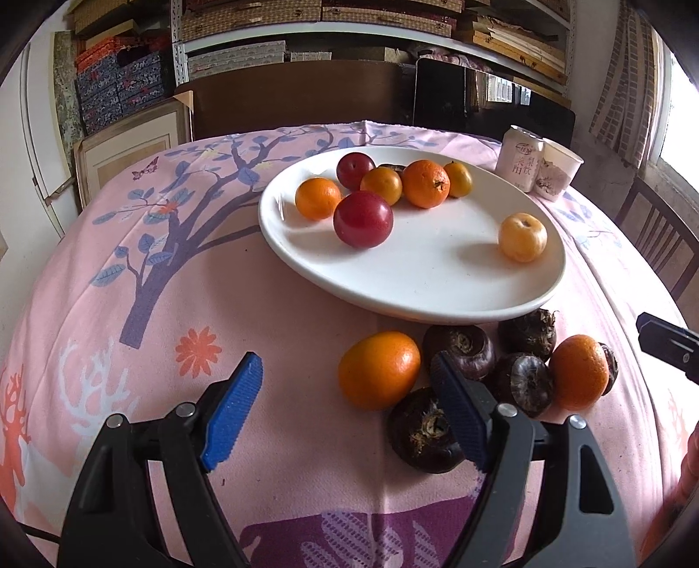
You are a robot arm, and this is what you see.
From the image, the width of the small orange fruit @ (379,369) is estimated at 39 millimetres.
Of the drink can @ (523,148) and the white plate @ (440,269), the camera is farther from the drink can.
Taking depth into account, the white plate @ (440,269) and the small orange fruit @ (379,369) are 103 millimetres apart.
